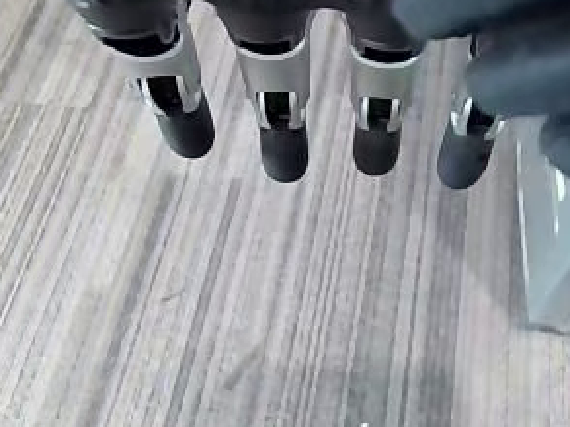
[request] Say the depth of the grey striped floor at column 57, row 357. (in centimetres) Round it.
[reply] 58 centimeters
[request] What is the true 3D distance from the grey striped floor at column 57, row 357 to the surface at column 34, row 69 (centimetres)? Round it.
[reply] 37 centimeters
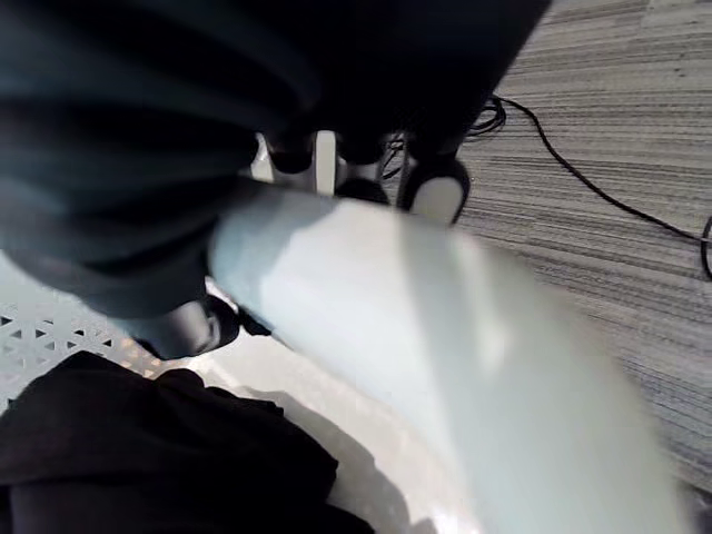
[request] Say the depth of the surface at column 452, row 239. (in centimetres) Round it.
[reply] 7 centimeters
[request] What is the true 3D distance from the black garment at column 144, row 444 to the surface at column 33, row 452 (centimetres)? Round it.
[reply] 4 centimeters
